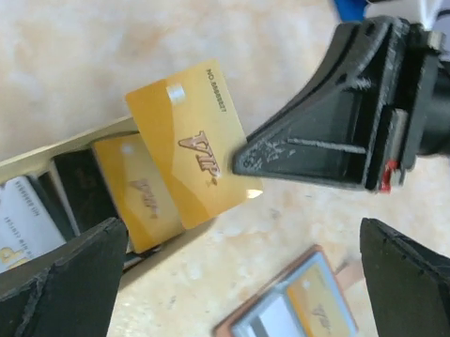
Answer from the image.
Consider two statements: the yellow-orange VIP card near (180, 108) is to the right of the yellow card near (313, 300), and the yellow-orange VIP card near (180, 108) is to the left of the yellow card near (313, 300). Which statement holds, the first claim or the second claim? the second claim
Which word wrongly describes where the yellow card near (313, 300) is relative to the yellow-orange VIP card near (180, 108), right or left? left
